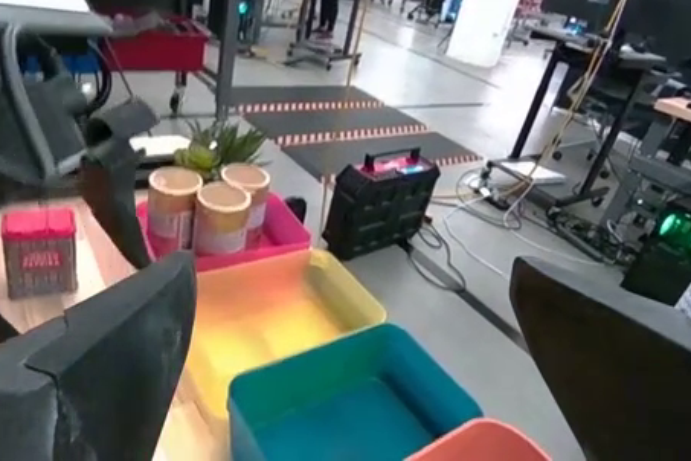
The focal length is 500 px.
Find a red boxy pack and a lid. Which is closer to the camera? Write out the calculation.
Red boxy pack: at (40, 229), depth ≈ 50.1 cm
Lid: at (223, 199), depth ≈ 56.4 cm
Comparison: 50.1 < 56.4
Closer: red boxy pack
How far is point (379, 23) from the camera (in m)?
6.478
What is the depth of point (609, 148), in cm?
328.0
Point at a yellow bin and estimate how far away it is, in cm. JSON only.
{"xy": [281, 303], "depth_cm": 59.4}
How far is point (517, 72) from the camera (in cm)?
600.1
